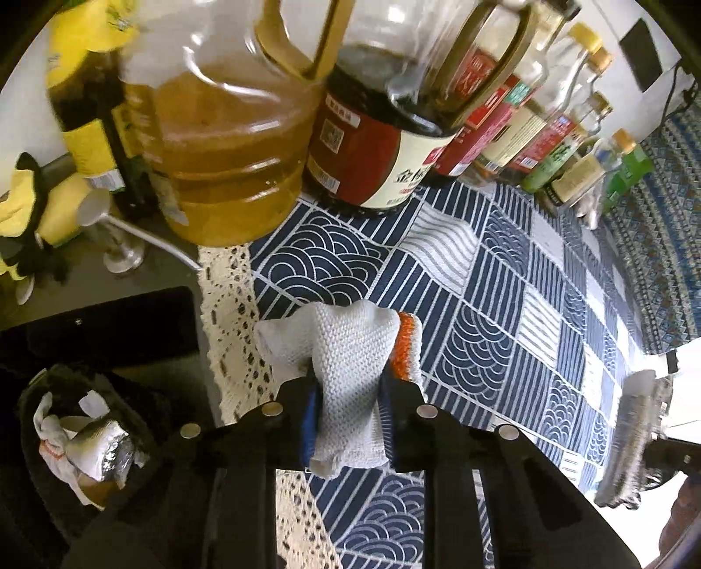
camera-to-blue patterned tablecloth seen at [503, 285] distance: 0.24 metres
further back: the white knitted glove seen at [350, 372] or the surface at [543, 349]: the surface at [543, 349]
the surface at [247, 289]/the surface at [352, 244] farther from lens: the surface at [352, 244]
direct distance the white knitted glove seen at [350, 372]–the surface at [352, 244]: 0.13 metres
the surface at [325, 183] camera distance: 0.19 metres
